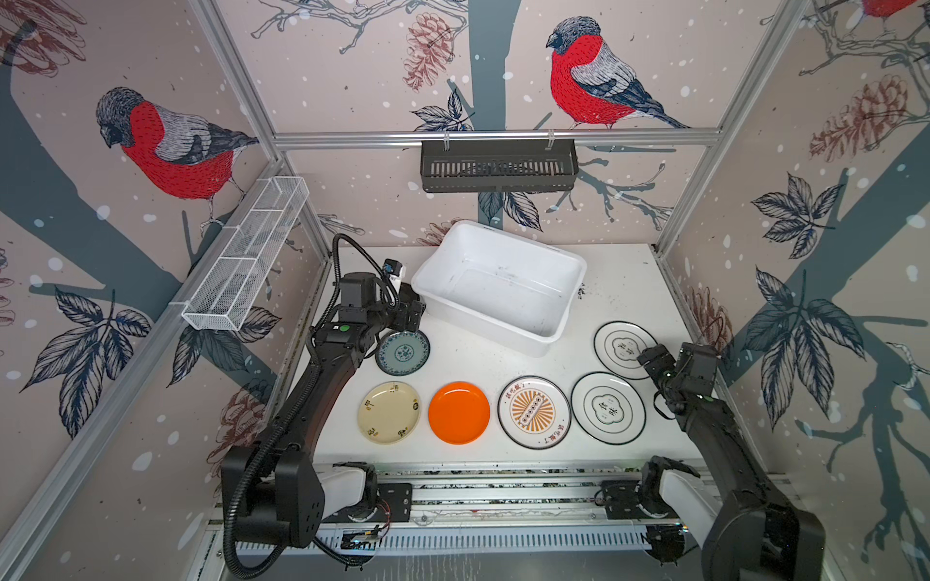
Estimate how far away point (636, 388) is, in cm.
90.3
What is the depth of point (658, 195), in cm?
111.0
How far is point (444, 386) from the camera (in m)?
0.915
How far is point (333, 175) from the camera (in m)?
1.060
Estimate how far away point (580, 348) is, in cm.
98.5
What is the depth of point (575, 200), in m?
1.142
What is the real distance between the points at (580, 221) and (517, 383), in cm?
60.0
